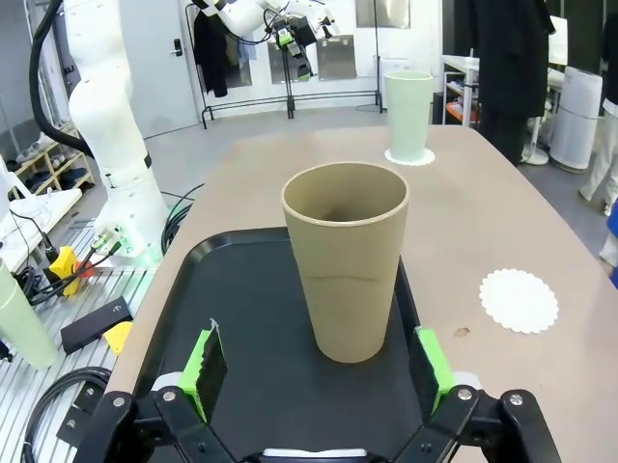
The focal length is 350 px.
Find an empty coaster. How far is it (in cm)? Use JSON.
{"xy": [519, 300], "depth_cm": 33.4}
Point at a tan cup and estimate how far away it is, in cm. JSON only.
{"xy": [346, 260], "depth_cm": 21.5}
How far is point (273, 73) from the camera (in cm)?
355.7
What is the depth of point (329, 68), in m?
3.57
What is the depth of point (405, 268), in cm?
37.2
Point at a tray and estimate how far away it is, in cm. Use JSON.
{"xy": [262, 317], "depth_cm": 34.9}
